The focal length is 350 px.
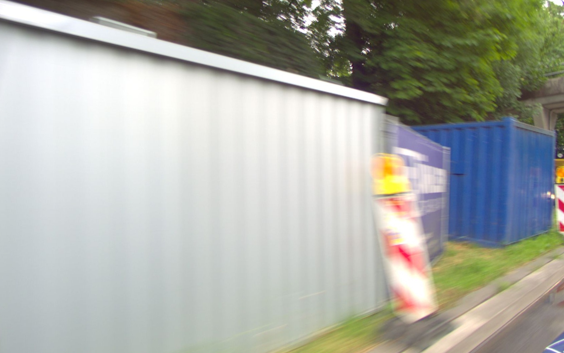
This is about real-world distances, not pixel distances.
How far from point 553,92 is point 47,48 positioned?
18.8 metres

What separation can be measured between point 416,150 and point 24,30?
12.8 ft

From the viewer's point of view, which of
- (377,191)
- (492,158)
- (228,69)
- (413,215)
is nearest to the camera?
(228,69)

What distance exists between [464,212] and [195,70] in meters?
6.56

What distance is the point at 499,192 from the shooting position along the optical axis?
21.8 feet

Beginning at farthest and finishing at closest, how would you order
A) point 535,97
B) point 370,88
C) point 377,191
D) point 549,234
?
point 535,97
point 549,234
point 377,191
point 370,88

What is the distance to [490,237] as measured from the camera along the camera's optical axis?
6.77 meters

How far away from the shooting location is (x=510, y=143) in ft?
21.3

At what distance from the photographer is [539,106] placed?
52.0 ft

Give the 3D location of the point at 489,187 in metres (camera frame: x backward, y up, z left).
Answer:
(-6.79, -0.19, -3.94)

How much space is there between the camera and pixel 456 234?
284 inches

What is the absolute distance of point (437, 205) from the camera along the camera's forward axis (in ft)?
17.8

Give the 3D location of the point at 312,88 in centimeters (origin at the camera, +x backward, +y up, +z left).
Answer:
(-295, 71, -25)

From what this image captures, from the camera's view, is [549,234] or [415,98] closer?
[549,234]

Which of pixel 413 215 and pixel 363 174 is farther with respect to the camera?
pixel 413 215

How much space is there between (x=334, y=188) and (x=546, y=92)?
55.2 ft

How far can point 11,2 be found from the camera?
156 centimetres

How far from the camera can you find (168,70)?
6.92ft

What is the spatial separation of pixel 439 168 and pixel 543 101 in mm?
11922

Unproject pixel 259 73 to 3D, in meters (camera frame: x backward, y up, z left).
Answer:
(-2.49, 0.70, 0.16)

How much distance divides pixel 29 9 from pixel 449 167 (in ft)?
24.2

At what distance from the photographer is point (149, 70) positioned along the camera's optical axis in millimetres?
2037

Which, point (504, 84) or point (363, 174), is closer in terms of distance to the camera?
point (363, 174)
